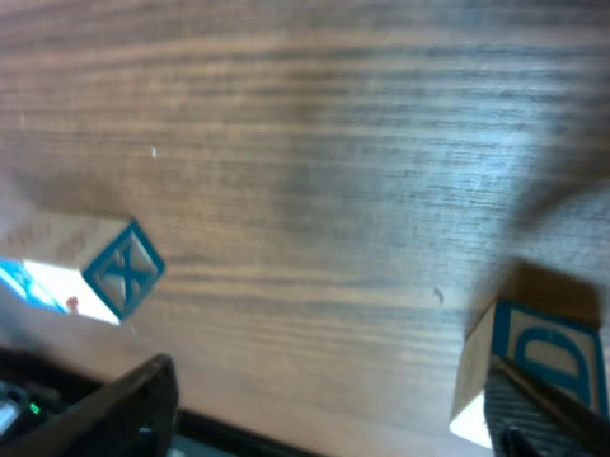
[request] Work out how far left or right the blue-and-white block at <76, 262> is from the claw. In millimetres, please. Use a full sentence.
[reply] Taken left-right from the claw, the blue-and-white block at <76, 262> is located 89 millimeters to the left.
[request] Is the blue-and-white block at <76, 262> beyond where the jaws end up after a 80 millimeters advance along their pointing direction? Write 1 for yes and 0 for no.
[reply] 0
